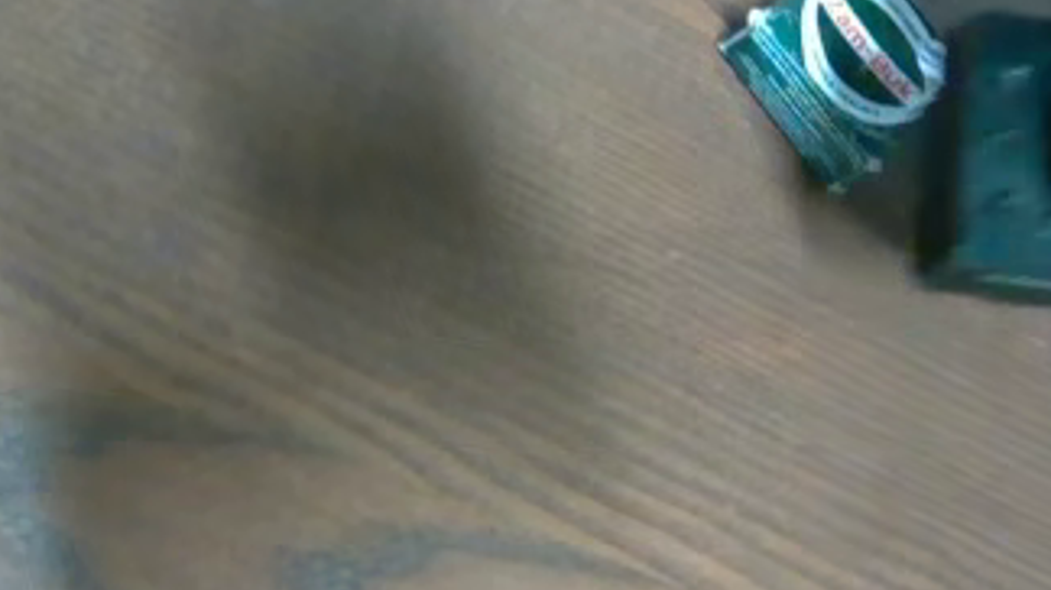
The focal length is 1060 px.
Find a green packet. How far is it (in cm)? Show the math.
Pixel: (835, 53)
Opposite edges: (773, 121), (921, 11)
Size in pixels = sqrt((921 - 773)**2 + (121 - 11)**2) = 184 px
Physical size ~ 6.1 cm
Depth = focal length * physical size / size in pixels = 1060 * 6.1 / 184 = 35.1 cm
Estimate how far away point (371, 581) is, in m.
0.28
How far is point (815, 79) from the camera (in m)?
0.34
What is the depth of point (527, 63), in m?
0.33
